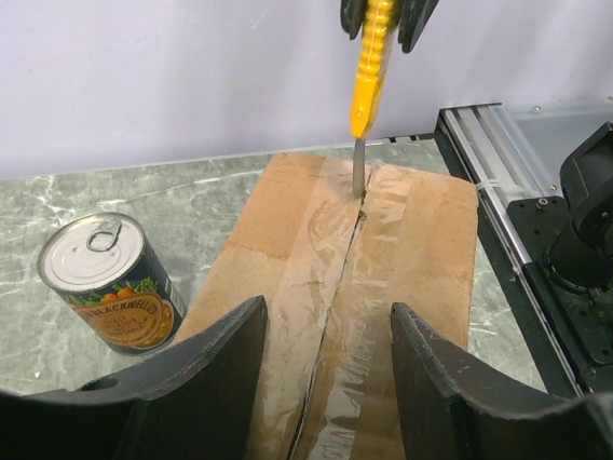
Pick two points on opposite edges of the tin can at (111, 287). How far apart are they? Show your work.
Real size ~ 7.2 cm
Opposite edges: (82, 318), (151, 247)
Size in the image = sqrt((151 - 82)**2 + (318 - 247)**2) = 99 px
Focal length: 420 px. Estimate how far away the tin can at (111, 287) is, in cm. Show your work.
Depth = focal length * real size / size in the image = 420 * 7.2 / 99 = 30.5 cm
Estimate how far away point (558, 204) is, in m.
0.48
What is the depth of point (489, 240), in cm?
46.7
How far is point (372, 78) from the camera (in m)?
0.14
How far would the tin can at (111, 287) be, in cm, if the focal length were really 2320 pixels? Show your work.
Depth = focal length * real size / size in the image = 2320 * 7.2 / 99 = 168.7 cm
